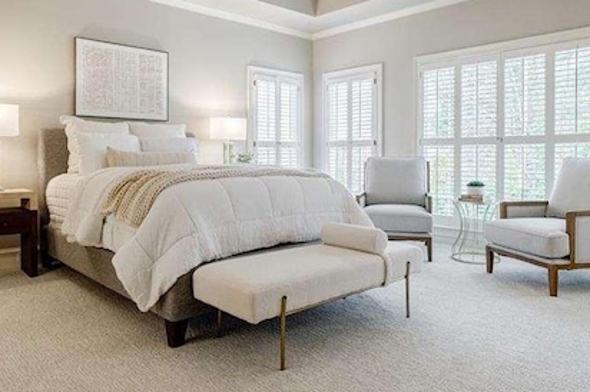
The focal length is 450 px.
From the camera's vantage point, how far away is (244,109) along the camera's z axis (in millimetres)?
5873

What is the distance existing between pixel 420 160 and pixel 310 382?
347cm

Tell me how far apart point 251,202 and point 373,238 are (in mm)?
749

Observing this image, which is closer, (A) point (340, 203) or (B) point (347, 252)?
(B) point (347, 252)

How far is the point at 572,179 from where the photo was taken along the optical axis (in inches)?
156

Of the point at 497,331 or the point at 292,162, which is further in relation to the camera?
the point at 292,162

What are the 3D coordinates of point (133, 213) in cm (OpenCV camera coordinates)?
(-91, 10, 252)

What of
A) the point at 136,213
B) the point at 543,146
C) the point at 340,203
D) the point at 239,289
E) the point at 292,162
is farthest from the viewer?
the point at 292,162

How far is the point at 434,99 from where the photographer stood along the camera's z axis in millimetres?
5424

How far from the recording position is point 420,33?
547 cm

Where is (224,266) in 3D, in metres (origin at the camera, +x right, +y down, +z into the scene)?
(-0.36, 0.35, 2.29)

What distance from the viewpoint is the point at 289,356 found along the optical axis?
2294 millimetres

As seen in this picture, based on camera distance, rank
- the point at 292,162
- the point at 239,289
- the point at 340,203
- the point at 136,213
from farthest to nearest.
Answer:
1. the point at 292,162
2. the point at 340,203
3. the point at 136,213
4. the point at 239,289

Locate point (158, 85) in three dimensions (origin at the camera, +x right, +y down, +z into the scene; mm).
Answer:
(-1554, -1259, 4980)

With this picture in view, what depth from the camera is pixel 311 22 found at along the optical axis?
6.04m

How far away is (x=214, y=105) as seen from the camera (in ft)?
18.3

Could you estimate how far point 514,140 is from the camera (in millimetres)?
4817

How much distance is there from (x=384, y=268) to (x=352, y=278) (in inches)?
10.9

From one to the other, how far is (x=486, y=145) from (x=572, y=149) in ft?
2.66

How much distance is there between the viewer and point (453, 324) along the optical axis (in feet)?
9.16

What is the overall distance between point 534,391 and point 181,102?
4442 mm

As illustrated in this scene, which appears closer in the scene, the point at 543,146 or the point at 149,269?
the point at 149,269

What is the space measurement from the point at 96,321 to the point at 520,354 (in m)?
2.36
